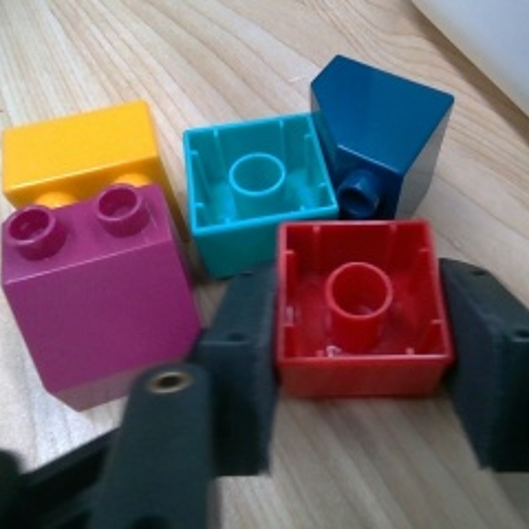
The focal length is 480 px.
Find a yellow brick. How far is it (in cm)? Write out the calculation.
Location: (78, 150)
Edge pixels: (12, 202), (161, 170)
Apparent span = √((161 − 12)² + (202 − 170)²) = 152 px
True span ≈ 3.1 cm
Depth = focal length × true span / apparent span = 480 × 3.1 / 152 = 9.8 cm
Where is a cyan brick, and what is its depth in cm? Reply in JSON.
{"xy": [258, 188], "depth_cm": 11.5}
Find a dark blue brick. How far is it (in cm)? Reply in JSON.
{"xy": [382, 126], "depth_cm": 10.4}
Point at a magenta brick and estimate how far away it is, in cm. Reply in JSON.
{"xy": [93, 303], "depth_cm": 8.8}
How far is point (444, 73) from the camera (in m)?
0.163
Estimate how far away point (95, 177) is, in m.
0.100
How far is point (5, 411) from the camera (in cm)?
10.3
